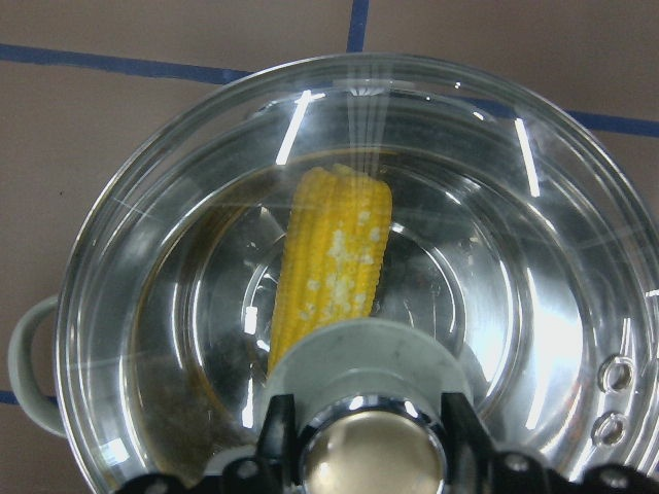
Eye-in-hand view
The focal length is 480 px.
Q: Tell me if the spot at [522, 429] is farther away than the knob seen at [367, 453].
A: Yes
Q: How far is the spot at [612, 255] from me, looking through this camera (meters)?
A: About 0.198 m
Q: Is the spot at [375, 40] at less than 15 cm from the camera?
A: No
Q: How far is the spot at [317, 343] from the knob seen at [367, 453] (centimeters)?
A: About 3.9 cm
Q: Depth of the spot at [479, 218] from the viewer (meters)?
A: About 0.243 m
